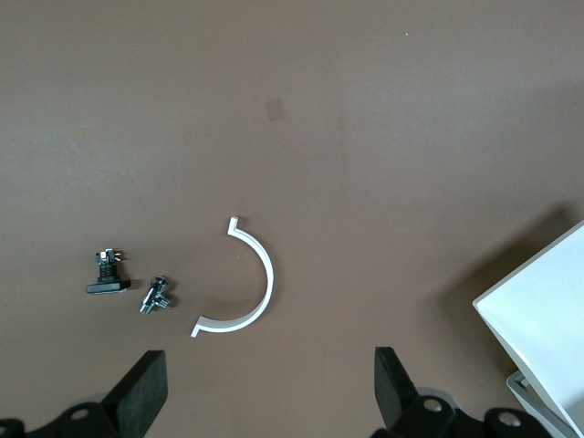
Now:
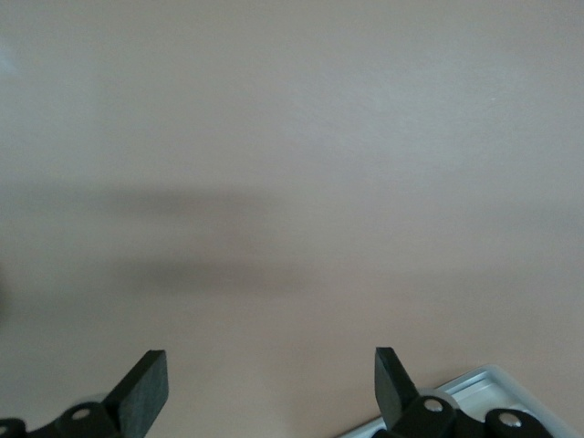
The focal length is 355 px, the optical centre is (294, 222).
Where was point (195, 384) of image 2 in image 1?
[423, 328]
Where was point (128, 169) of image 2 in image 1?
[364, 170]
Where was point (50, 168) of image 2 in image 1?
[311, 178]
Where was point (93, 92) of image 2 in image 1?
[338, 121]
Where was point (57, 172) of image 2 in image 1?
[316, 180]
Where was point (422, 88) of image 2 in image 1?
[570, 74]
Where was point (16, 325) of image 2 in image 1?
[292, 298]
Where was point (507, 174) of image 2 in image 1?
out of view
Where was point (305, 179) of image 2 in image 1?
[490, 157]
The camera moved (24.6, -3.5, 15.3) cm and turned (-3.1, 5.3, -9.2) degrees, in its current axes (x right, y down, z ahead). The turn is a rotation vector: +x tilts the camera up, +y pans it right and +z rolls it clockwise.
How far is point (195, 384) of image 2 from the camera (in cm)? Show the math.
Same point in image 1: (423, 328)
Lens distortion: small
Without the rotation = (423, 328) rotated by (3.1, -5.3, 9.2) degrees = (369, 321)
Shift in x = 369 - 195 = 174 px
Pixels from centre = 369 - 294 = 75 px
Depth = (focal length * move right - pixels from centre * move ahead) / shift = (355 * 24.6 - 75 * 15.3) / 174 = (8733 - 1147.5) / 174 = 7585.5 / 174 = 43.6 cm
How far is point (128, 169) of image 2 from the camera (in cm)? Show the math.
Same point in image 1: (364, 170)
Lens distortion: small
Without the rotation = (364, 170) rotated by (3.1, -5.3, 9.2) degrees = (340, 160)
Shift in x = 340 - 128 = 212 px
Pixels from centre = 340 - 294 = 46 px
Depth = (focal length * move right - pixels from centre * move ahead) / shift = (355 * 24.6 - 46 * 15.3) / 212 = (8733 - 703.8) / 212 = 8029.2 / 212 = 37.9 cm
